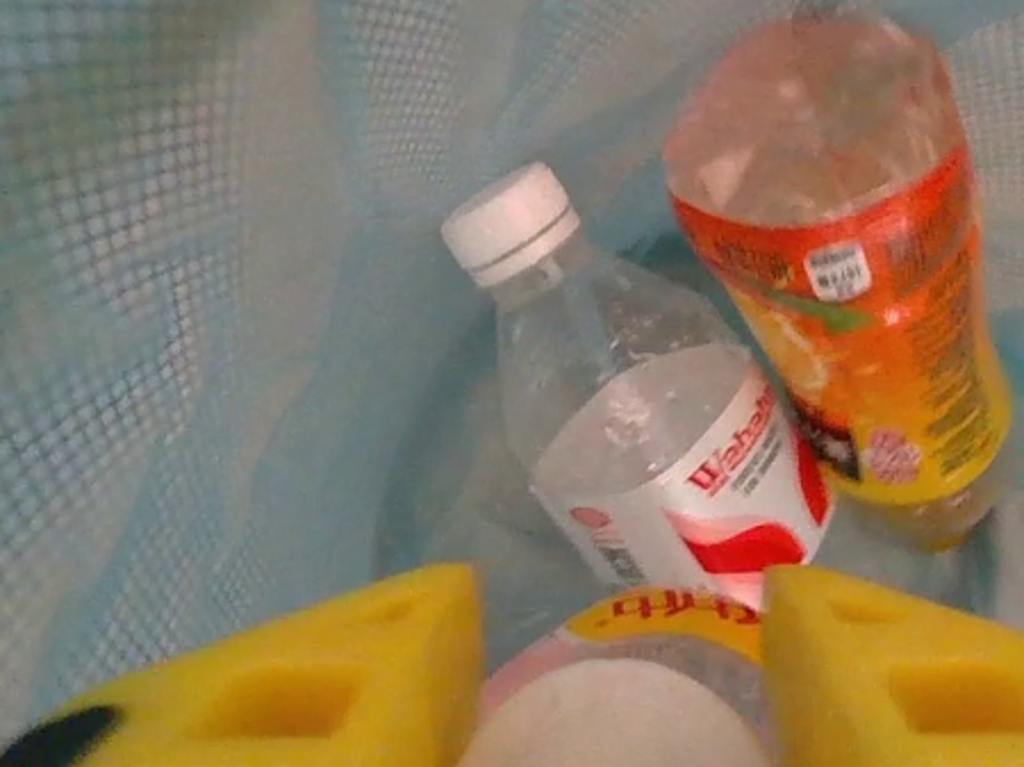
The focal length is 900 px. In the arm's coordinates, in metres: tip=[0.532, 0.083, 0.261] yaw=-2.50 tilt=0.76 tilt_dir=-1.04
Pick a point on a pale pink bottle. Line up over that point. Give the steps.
Pale pink bottle: pixel (617, 736)
Where the gripper would land: (622, 612)
Offset right in the image: about -0.002 m
Offset up in the image: about -0.010 m
Image right, in the arm's axes = (cos(yaw), sin(yaw)) = (cos(-2.50), sin(-2.50)) = (-0.801, -0.598)
Image up, in the arm's axes = (-sin(yaw), cos(yaw)) = (0.598, -0.801)
Move = offset right * image right + offset up * image up = -0.002 * (-0.801, -0.598) + (-0.010) * (0.598, -0.801) = (-0.004, 0.009) m
New position = tip + move = (0.532, 0.083) + (-0.004, 0.009) = (0.528, 0.092) m
Length of the move = sqrt((-0.004)^2 + 0.009^2) = 0.010 m
Already lined up (within 0.02 m)? 0.010 < 0.02, so yes
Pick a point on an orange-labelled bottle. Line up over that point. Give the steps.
Orange-labelled bottle: pixel (854, 294)
Where the gripper would land: (622, 612)
Offset right in the image: about 0.056 m
Offset up in the image: about 0.055 m
Image right, in the arm's axes = (cos(yaw), sin(yaw)) = (cos(-2.50), sin(-2.50)) = (-0.801, -0.598)
Image up, in the arm's axes = (-sin(yaw), cos(yaw)) = (0.598, -0.801)
Move = offset right * image right + offset up * image up = 0.056 * (-0.801, -0.598) + 0.055 * (0.598, -0.801) = (-0.012, -0.078) m
New position = tip + move = (0.532, 0.083) + (-0.012, -0.078) = (0.520, 0.005) m
Length of the move = sqrt((-0.012)^2 + (-0.078)^2) = 0.079 m
Already lined up (within 0.02 m)? 0.079 >= 0.02, so no
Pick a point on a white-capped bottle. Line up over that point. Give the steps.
White-capped bottle: pixel (663, 454)
Where the gripper would land: (622, 612)
Offset right in the image: about 0.023 m
Offset up in the image: about 0.028 m
Image right, in the arm's axes = (cos(yaw), sin(yaw)) = (cos(-2.50), sin(-2.50)) = (-0.801, -0.598)
Image up, in the arm's axes = (-sin(yaw), cos(yaw)) = (0.598, -0.801)
Move = offset right * image right + offset up * image up = 0.023 * (-0.801, -0.598) + 0.028 * (0.598, -0.801) = (-0.002, -0.036) m
New position = tip + move = (0.532, 0.083) + (-0.002, -0.036) = (0.530, 0.047) m
Length of the move = sqrt((-0.002)^2 + (-0.036)^2) = 0.036 m
Already lined up (within 0.02 m)? 0.036 >= 0.02, so no
